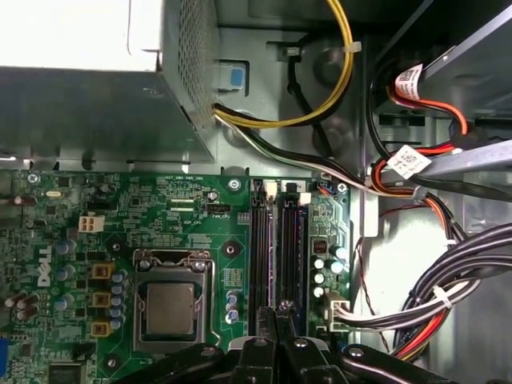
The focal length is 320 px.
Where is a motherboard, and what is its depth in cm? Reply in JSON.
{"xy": [129, 268], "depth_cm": 20.8}
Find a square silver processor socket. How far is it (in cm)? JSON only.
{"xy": [170, 302], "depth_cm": 20.3}
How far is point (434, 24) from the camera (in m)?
0.154
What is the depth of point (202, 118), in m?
0.147
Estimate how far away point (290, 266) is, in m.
0.205
